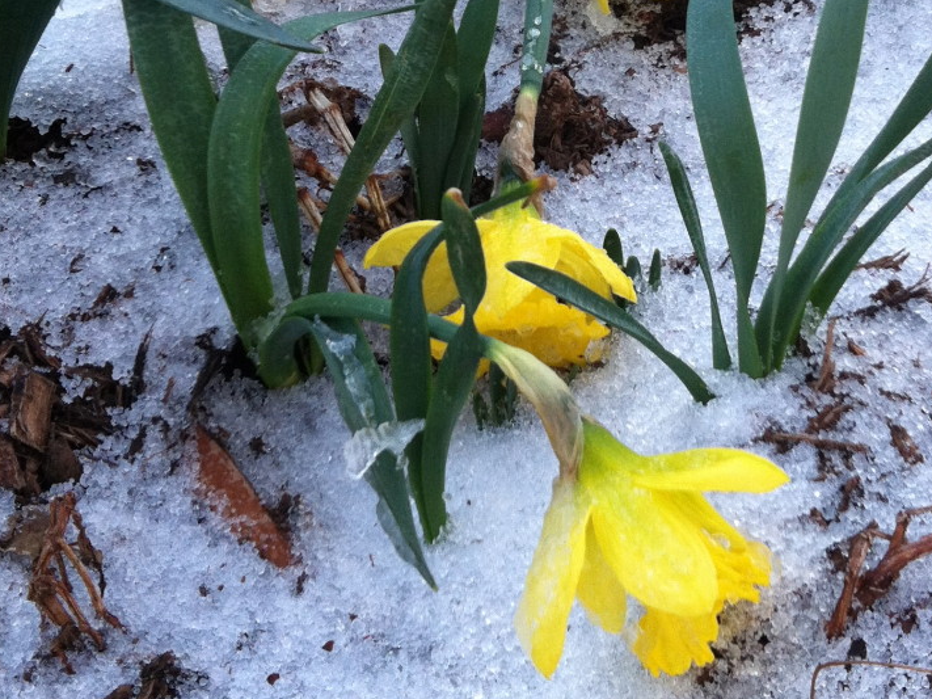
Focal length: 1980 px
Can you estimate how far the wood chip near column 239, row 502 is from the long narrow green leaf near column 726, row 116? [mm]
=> around 196 mm
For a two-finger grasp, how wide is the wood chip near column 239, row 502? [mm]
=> around 14 mm
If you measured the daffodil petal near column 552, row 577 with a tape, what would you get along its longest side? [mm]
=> around 51 mm
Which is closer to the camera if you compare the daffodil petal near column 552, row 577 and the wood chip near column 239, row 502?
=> the daffodil petal
